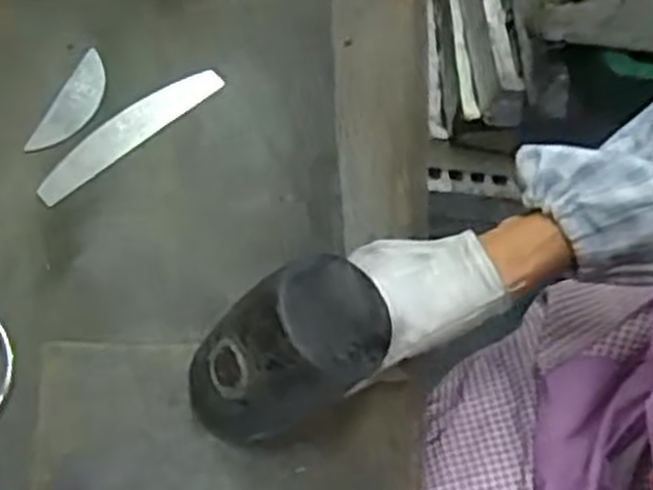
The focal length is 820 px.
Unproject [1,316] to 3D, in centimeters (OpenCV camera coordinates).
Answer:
(-20.3, 4.5, 49.2)

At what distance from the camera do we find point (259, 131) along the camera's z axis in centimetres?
58.4

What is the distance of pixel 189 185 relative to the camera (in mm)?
559

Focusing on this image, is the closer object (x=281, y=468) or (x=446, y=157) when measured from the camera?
(x=281, y=468)

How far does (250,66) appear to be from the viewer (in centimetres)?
61.4

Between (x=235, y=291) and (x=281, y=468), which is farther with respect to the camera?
(x=235, y=291)

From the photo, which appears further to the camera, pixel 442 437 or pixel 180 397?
pixel 442 437

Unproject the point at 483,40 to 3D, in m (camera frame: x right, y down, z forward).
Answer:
(0.221, -0.295, 1.199)

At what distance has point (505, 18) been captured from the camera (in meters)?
1.16

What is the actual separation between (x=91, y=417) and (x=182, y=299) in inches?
3.68

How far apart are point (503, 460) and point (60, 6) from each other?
46.9cm

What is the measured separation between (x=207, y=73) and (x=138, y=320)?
0.20 metres

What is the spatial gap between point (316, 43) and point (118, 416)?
328 millimetres

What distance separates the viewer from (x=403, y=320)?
0.46 m

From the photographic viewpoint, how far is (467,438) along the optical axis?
1.856 ft

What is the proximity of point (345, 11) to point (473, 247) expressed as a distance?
0.27 m

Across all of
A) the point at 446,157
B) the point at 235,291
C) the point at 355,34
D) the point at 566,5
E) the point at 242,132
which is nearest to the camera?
the point at 235,291

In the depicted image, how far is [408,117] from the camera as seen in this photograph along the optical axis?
61.9 centimetres

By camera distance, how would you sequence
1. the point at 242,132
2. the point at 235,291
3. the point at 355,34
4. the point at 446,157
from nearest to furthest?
the point at 235,291
the point at 242,132
the point at 355,34
the point at 446,157

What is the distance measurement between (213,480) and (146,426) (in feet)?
0.16

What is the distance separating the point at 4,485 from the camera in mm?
445

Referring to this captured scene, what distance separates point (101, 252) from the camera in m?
0.53

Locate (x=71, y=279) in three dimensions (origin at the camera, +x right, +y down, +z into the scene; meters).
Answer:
(-0.165, 0.022, 0.513)
